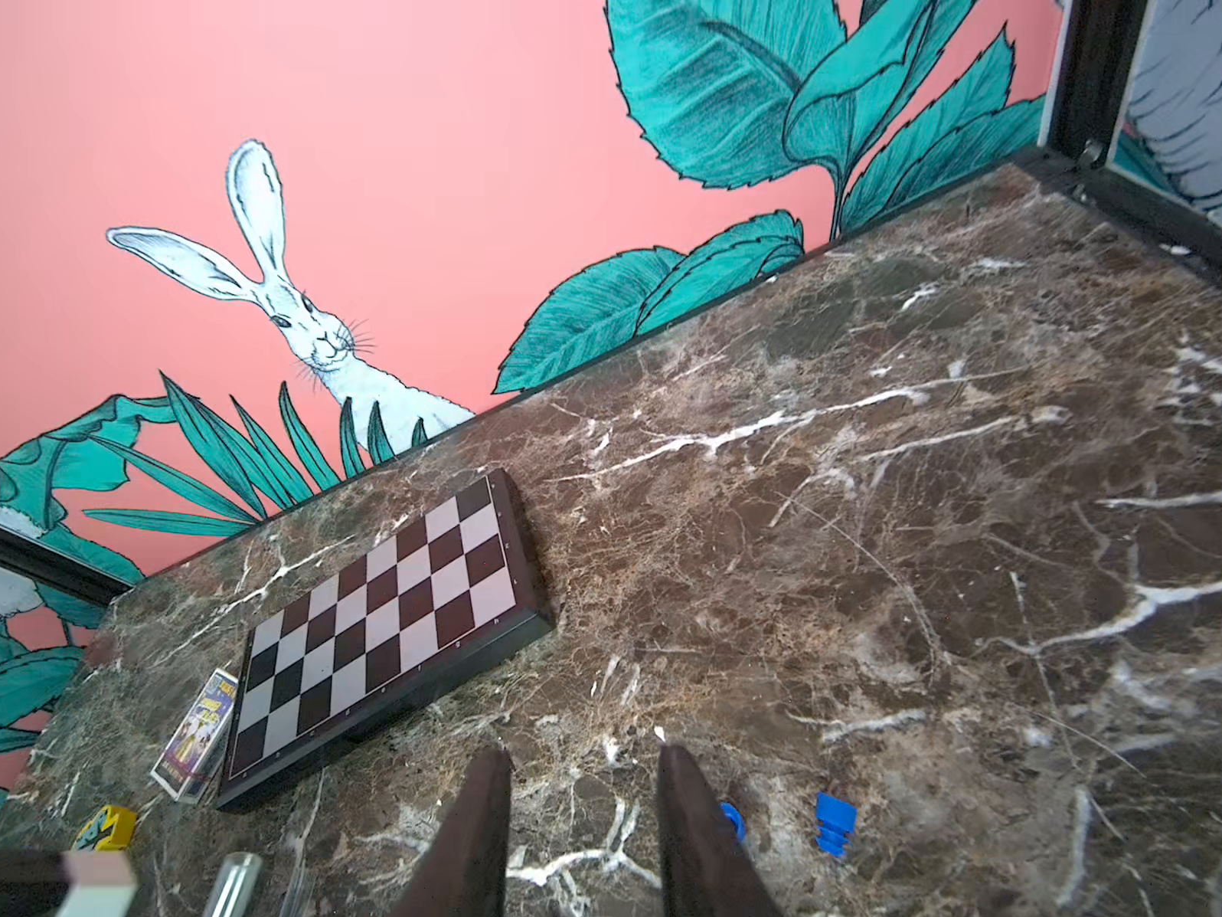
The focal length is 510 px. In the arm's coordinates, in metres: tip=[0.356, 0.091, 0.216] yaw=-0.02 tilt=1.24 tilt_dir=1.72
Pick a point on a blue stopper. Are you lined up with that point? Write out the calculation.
Blue stopper: pixel (836, 812)
Where the gripper would land, going straight down: (779, 891)
Gap right in the picture ≈ 0.033 m
Gap up in the picture ≈ 0.025 m
Picture right, in the arm's axes = (cos(yaw), sin(yaw)) = (cos(-0.02), sin(-0.02)) = (1.000, -0.020)
Picture up, in the arm's axes = (-sin(yaw), cos(yaw)) = (0.020, 1.000)
Move = gap right × picture right + gap up × picture up = 0.033 × (1.000, -0.020) + 0.025 × (0.020, 1.000) = (0.034, 0.024) m
New position = tip + move = (0.356, 0.091) + (0.034, 0.024) = (0.390, 0.115) m
Length of the move = √(0.034² + 0.024²) = 0.042 m
Lined up (within 0.02 m)? 0.042 ≥ 0.02, so no
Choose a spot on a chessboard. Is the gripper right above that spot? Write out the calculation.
Chessboard: pixel (423, 614)
Where the gripper would land, going straight down: (779, 891)
Gap right in the picture ≈ -0.212 m
Gap up in the picture ≈ 0.158 m
Picture right, in the arm's axes = (cos(yaw), sin(yaw)) = (cos(-0.02), sin(-0.02)) = (1.000, -0.020)
Picture up, in the arm's axes = (-sin(yaw), cos(yaw)) = (0.020, 1.000)
Move = gap right × picture right + gap up × picture up = -0.212 × (1.000, -0.020) + 0.158 × (0.020, 1.000) = (-0.209, 0.162) m
New position = tip + move = (0.356, 0.091) + (-0.209, 0.162) = (0.147, 0.253) m
Length of the move = √((-0.209)² + 0.162²) = 0.264 m
Lined up (within 0.02 m)? 0.264 ≥ 0.02, so no
